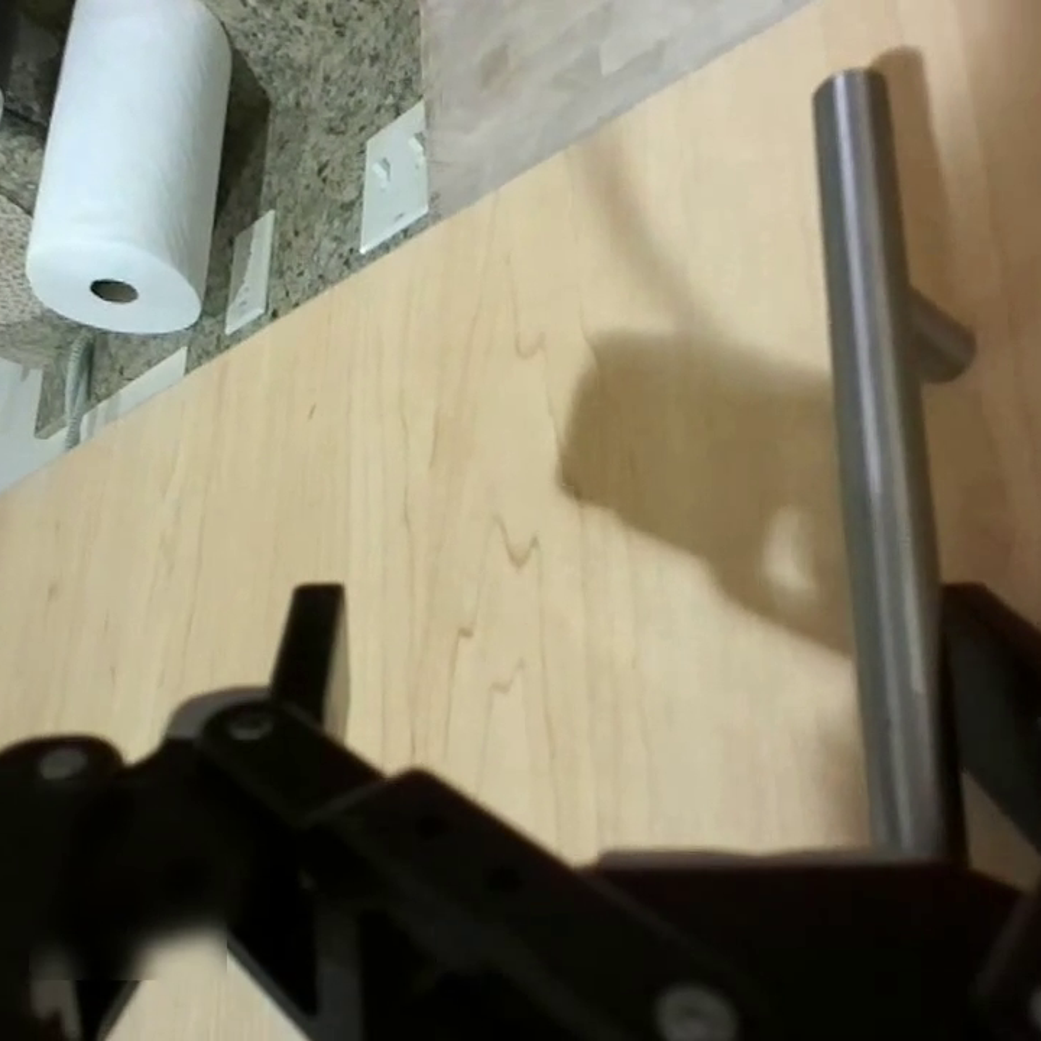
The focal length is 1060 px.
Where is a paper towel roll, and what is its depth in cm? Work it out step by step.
Pixel: (117, 258)
Endpoints: (45, 152), (217, 173)
Apparent span = √((217 − 45)² + (173 − 152)²) = 173 px
Physical span ≈ 15.1 cm
Distance from the camera = focal length × physical span ÷ apparent span = 1060 × 15.1 ÷ 173 = 92.5 cm
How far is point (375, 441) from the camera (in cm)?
28.8
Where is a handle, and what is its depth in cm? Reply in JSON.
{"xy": [901, 341], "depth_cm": 14.9}
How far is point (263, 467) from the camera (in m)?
0.332
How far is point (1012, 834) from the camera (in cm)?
13.9
